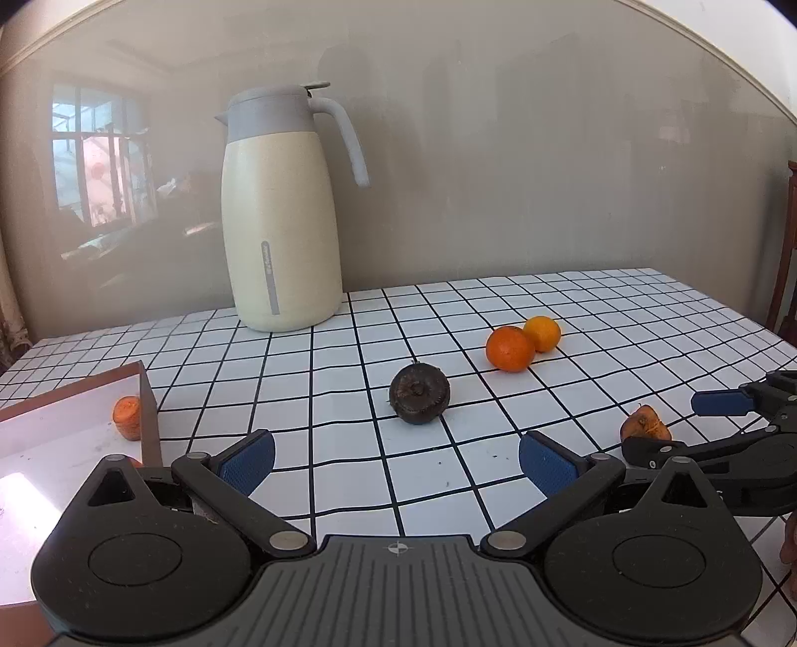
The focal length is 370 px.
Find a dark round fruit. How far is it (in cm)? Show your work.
Location: (419, 387)
Edges: (394, 410), (443, 375)
Size in pixels = √((443 - 394)² + (410 - 375)²) = 60 px
Physical size ≈ 4.3 cm
Depth = focal length × physical size / size in pixels = 370 × 4.3 / 60 = 26.5 cm
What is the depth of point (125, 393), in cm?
25.5
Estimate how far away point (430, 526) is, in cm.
18.3
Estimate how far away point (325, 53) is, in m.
0.38
